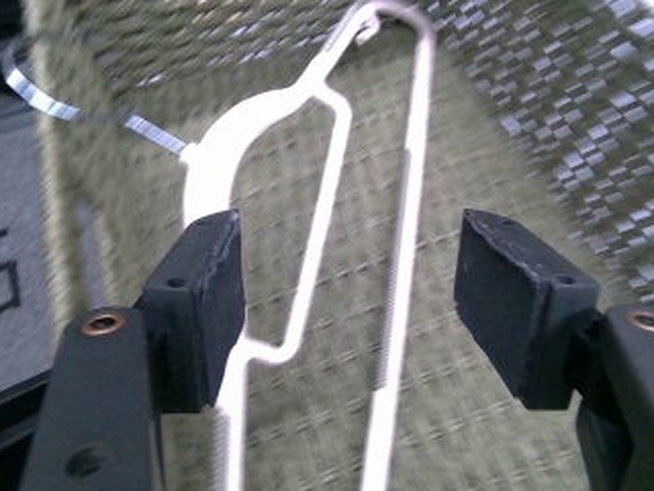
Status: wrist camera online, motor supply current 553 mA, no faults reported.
does the camera sit more than 500mm from point (516, 156)
Answer yes or no.
Answer: No
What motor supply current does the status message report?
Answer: The reported motor supply current is 553 mA.
I need the depth offset of the basket located at (544, 154) relative to point (605, 336), please. A rough figure will do.
Answer: 204mm
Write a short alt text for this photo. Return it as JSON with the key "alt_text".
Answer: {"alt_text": "A white plastic object lies on a greenish woven surface between two black gripper fingers."}
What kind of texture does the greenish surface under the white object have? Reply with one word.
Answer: Woven
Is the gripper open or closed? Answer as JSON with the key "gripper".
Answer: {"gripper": "open"}
distance from camera to point (256, 230)? A rough figure will do.
Answer: 273mm
